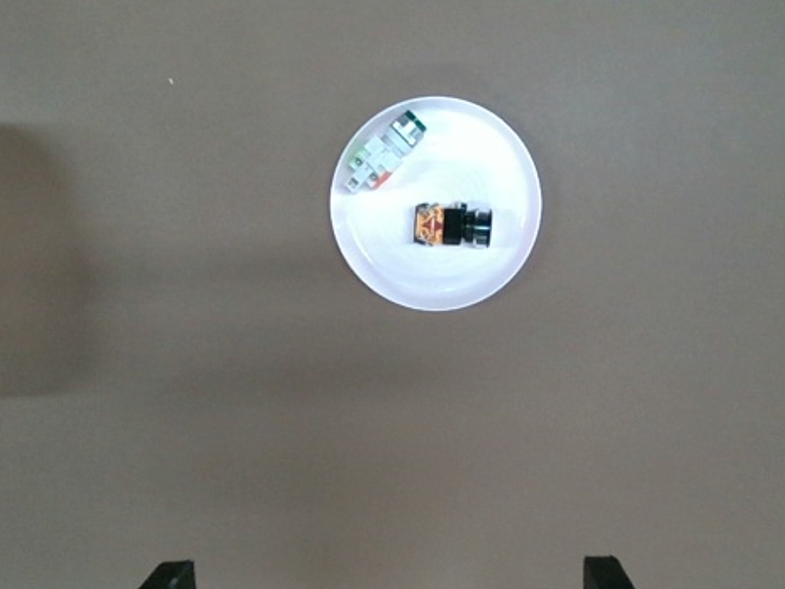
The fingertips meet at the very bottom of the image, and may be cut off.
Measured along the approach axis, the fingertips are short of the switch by 16.3 in.
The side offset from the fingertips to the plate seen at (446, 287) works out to 1.1 in to the right.
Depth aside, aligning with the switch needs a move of 1.2 in to the right and 4.1 in up.
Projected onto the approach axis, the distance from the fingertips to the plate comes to 17.6 in.
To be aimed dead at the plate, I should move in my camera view up.
